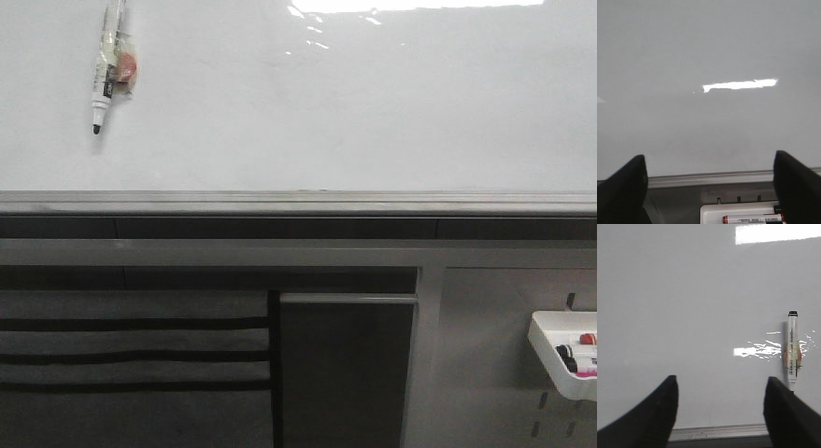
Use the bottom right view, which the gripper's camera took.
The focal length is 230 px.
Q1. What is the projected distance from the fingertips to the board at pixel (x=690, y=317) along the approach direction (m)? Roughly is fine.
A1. 0.29 m.

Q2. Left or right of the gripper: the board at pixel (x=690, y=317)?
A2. Left.

